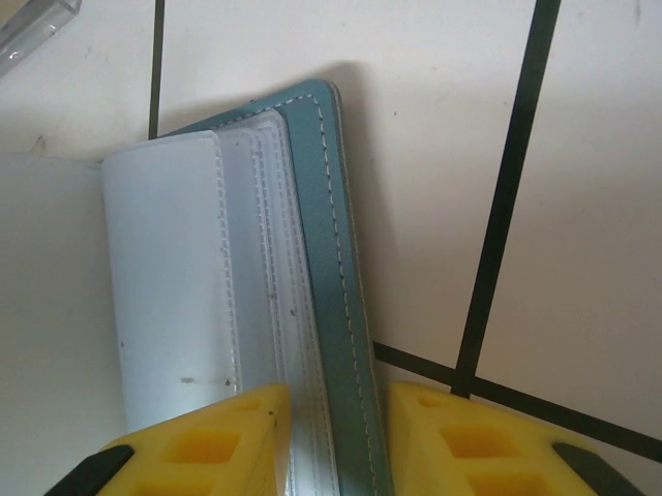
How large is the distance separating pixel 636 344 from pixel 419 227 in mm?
43

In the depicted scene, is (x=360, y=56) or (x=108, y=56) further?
(x=108, y=56)

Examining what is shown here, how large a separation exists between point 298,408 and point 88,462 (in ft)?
0.142

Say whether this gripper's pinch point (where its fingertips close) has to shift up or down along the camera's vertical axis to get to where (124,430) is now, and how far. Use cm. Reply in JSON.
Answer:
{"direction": "down", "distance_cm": 2.1}

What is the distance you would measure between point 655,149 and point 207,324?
0.095 meters

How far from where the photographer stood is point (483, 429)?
0.070 m

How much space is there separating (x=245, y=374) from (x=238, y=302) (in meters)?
0.017

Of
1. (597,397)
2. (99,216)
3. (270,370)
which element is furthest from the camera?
(99,216)

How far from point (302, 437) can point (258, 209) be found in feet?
0.174

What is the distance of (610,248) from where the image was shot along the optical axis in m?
0.069

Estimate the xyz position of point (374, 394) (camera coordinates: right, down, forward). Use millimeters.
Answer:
(9, 30, 86)

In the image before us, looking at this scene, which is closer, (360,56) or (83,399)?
(360,56)

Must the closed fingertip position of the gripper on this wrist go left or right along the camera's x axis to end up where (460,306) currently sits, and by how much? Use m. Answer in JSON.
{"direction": "right", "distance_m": 0.024}

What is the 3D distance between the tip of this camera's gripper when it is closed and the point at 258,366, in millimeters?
21

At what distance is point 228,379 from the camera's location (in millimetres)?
99

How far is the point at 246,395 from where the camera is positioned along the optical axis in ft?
0.271

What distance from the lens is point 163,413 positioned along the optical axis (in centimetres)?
11.2

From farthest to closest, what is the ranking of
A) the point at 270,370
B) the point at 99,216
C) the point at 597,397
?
the point at 99,216, the point at 270,370, the point at 597,397

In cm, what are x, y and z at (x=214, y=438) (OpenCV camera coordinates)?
(-2.0, 3.3, 7.1)

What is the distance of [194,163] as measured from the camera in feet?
0.316

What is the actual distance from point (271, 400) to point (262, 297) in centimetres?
2.3

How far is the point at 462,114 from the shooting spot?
7.8 centimetres

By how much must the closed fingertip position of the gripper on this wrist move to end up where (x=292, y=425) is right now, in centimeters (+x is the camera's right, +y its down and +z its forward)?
(-1.1, 0.5, 0.0)

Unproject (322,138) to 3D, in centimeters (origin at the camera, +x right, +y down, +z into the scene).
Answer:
(-0.2, -2.3, 8.3)

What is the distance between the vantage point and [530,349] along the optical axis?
0.077 meters

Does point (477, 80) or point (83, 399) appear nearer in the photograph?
point (477, 80)

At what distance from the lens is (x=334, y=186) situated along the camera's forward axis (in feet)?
0.272
